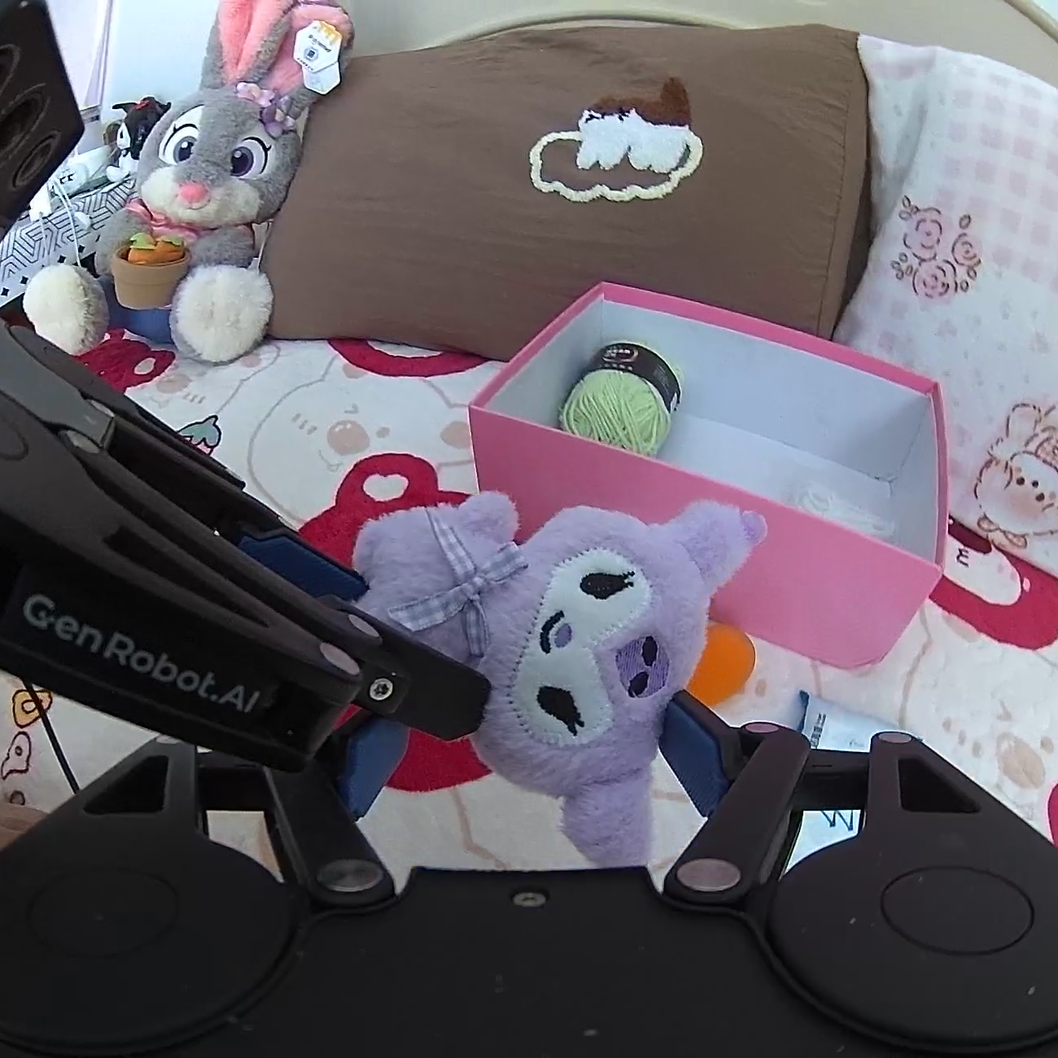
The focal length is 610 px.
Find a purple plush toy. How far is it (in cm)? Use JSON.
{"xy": [574, 651], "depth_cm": 13.5}
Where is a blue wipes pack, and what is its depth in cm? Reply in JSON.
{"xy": [835, 724], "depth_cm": 29.9}
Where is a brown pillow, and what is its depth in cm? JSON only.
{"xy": [574, 203], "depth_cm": 43.5}
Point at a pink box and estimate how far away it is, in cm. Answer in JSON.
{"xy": [819, 592], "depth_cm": 30.7}
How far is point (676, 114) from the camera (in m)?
0.366
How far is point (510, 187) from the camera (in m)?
0.456
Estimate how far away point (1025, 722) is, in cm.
29.7
